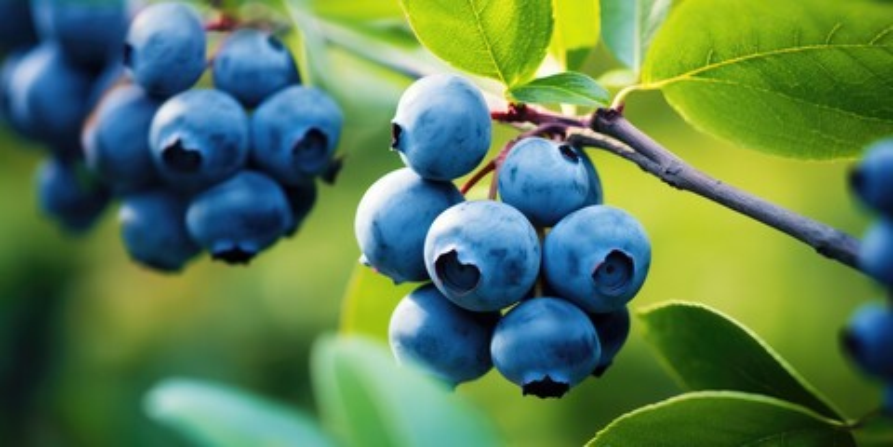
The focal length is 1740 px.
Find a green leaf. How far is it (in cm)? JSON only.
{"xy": [724, 356], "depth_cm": 25.3}
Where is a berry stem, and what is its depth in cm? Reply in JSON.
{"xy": [713, 187], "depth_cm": 23.1}
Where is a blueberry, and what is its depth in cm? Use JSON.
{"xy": [400, 222], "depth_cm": 24.1}
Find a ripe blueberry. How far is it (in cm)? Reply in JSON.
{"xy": [482, 254], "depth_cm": 23.1}
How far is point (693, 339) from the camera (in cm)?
25.7
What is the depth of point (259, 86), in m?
0.287
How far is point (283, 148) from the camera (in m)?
0.283
